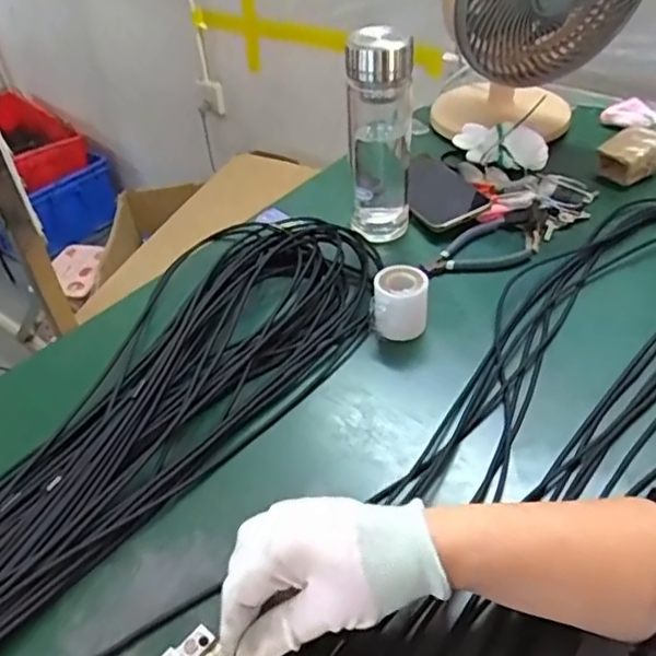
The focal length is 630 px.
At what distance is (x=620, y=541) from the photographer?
13.49 inches

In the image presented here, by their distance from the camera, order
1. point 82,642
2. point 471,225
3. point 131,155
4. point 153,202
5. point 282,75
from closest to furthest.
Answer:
1. point 82,642
2. point 471,225
3. point 282,75
4. point 153,202
5. point 131,155

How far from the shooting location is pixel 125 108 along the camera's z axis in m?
1.830

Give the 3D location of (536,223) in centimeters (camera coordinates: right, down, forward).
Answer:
(22.5, -11.3, 68.5)

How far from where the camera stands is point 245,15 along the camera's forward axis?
54.60 inches

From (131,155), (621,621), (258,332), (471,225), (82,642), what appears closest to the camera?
(621,621)

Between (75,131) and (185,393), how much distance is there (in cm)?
174.2

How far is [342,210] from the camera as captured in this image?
0.700 meters

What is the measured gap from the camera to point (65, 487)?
0.453 m

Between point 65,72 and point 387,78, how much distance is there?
162.2 centimetres

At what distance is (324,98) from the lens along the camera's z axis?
138.4 centimetres

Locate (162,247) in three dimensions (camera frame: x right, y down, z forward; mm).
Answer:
(-408, -198, 1560)

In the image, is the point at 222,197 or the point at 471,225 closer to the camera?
the point at 471,225

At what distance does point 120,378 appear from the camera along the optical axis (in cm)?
54.1

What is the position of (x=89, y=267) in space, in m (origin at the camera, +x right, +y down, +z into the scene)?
(-0.622, -0.158, 1.650)

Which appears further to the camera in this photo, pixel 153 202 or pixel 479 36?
pixel 153 202

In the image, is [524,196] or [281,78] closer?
[524,196]

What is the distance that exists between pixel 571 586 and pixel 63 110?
2.065 meters

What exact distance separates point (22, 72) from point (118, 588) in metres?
2.053

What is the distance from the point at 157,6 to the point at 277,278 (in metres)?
1.190

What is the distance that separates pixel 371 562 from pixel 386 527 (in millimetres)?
23

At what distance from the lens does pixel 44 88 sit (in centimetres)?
196.9

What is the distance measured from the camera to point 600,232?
67.4 cm
